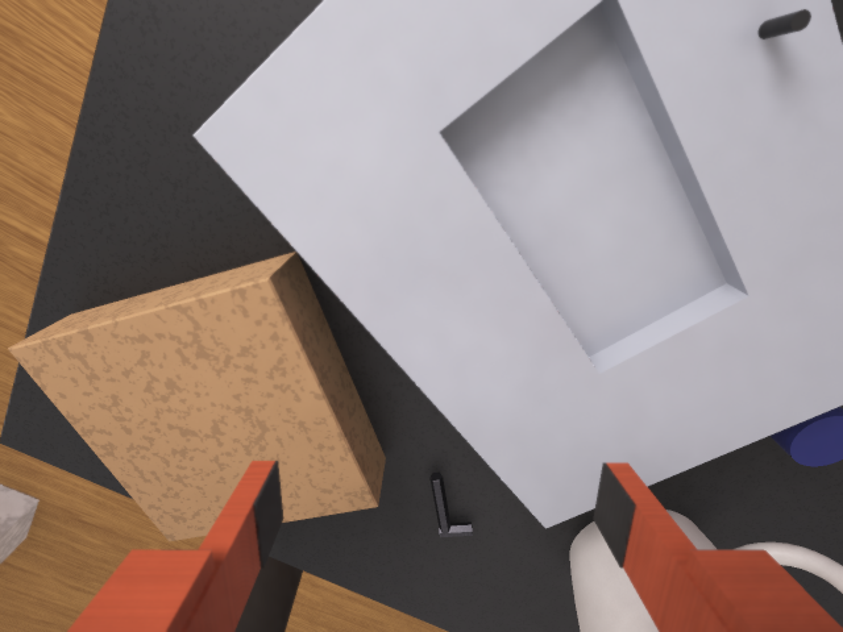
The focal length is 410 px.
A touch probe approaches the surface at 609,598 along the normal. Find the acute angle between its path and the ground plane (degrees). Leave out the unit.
4

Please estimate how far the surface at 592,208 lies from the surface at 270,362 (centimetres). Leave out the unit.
12.8

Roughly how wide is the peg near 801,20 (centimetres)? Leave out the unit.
0.4

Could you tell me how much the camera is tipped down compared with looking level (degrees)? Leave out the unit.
64

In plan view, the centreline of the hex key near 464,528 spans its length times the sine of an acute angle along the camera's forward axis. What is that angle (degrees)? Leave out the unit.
82

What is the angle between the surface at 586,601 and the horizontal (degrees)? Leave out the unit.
85

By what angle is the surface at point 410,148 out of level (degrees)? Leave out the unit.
0

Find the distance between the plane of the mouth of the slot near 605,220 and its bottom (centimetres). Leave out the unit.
1.2

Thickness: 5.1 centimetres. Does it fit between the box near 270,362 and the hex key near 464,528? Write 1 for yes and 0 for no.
0

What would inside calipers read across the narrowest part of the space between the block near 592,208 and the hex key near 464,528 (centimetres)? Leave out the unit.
3.5

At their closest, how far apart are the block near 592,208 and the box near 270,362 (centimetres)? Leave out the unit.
1.2

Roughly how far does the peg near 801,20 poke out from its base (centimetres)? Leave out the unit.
1.1

